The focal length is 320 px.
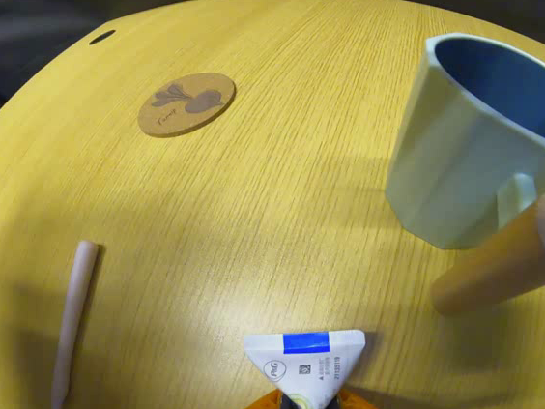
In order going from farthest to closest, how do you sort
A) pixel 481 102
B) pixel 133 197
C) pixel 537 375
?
pixel 133 197 → pixel 537 375 → pixel 481 102

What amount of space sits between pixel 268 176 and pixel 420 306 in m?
0.117

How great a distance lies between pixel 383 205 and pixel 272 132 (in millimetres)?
90

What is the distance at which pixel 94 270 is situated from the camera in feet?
0.558

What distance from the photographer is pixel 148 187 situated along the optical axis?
0.637 feet

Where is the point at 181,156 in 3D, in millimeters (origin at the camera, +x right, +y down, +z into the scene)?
(-62, -39, 203)

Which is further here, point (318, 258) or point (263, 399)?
point (318, 258)

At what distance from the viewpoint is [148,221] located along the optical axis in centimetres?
18.0

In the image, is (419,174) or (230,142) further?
(230,142)

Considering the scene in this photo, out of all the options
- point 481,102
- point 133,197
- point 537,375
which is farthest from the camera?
point 133,197

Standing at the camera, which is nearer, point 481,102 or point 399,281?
point 481,102

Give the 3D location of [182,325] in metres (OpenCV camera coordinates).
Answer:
(-0.049, 0.068, 0.145)

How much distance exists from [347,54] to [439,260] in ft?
0.707

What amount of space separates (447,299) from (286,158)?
127 millimetres

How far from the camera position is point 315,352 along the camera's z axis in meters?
0.110

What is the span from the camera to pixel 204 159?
0.198 meters

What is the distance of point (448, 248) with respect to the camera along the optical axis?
0.142 metres

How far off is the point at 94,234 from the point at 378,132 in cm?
20.0

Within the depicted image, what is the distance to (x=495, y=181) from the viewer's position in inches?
3.18

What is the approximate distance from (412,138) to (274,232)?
89mm

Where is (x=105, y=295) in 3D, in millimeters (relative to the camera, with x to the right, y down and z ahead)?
(-102, 55, 160)

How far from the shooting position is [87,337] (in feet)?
0.487

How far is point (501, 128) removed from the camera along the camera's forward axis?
0.064 meters
